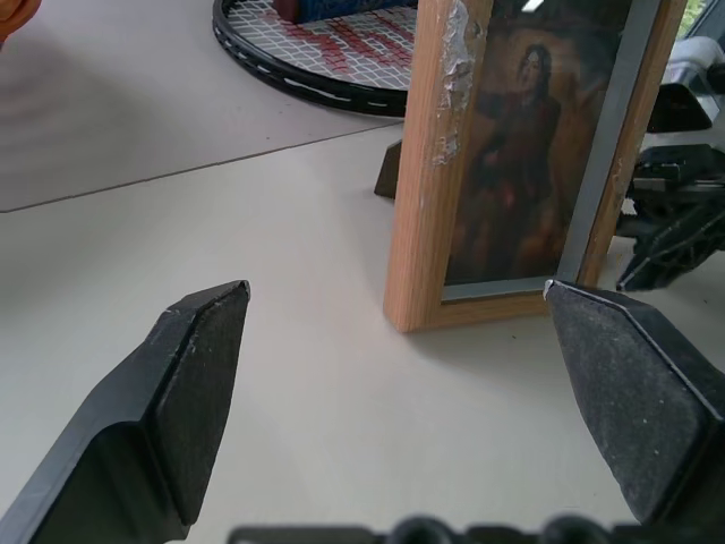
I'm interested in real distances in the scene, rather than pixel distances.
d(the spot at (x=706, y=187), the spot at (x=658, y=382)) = 175 mm
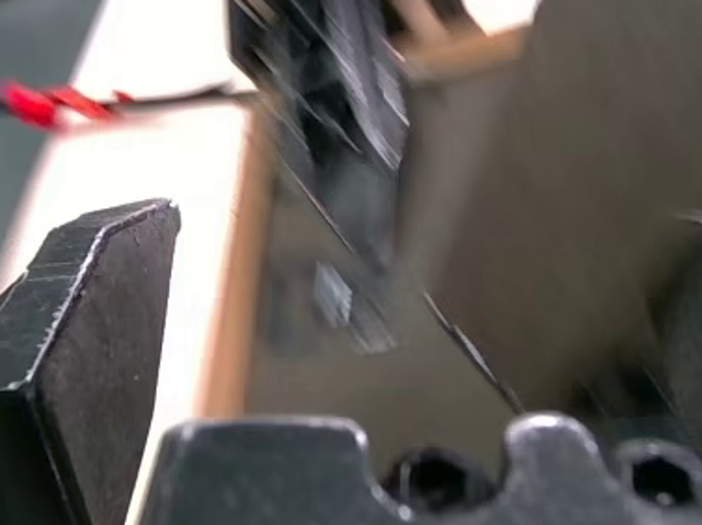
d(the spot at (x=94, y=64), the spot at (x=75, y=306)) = 394 mm
